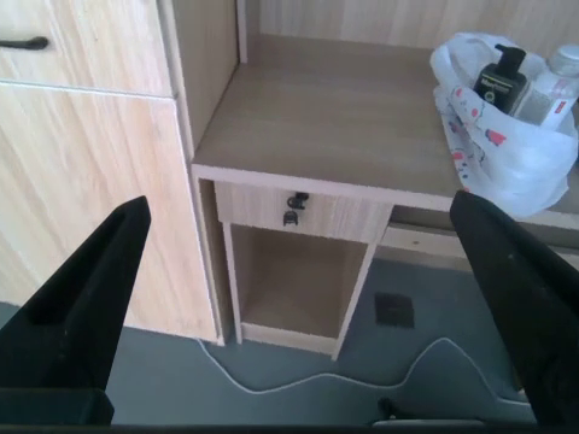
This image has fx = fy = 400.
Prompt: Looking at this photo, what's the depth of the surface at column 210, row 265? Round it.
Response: 73 centimeters or so.

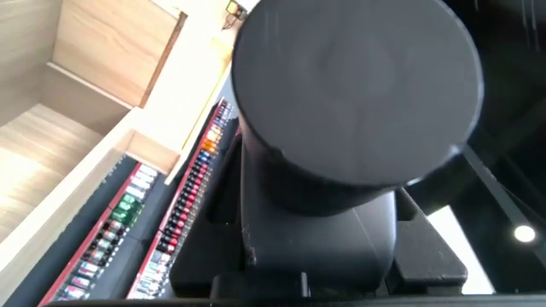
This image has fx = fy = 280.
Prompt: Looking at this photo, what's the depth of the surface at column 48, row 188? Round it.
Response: 59 centimeters or so.

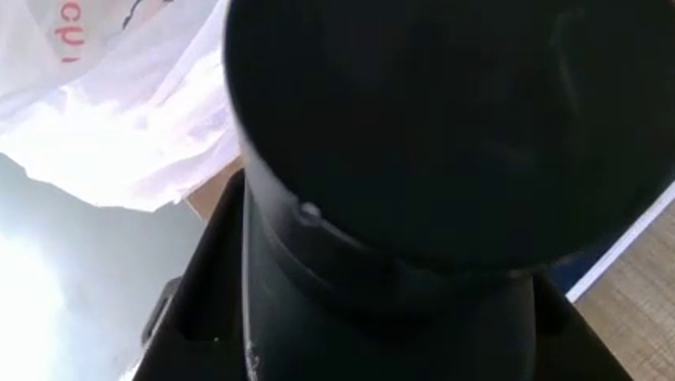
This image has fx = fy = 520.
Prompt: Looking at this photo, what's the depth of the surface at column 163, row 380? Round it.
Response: 8 centimeters or so.

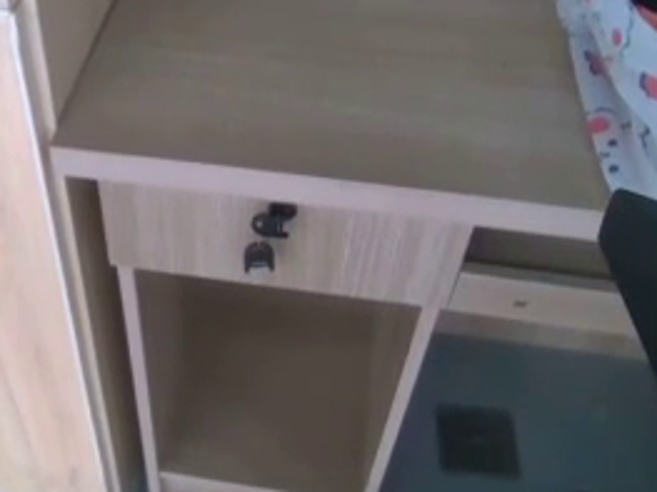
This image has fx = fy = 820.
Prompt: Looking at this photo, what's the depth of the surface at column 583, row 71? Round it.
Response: 62 centimeters or so.

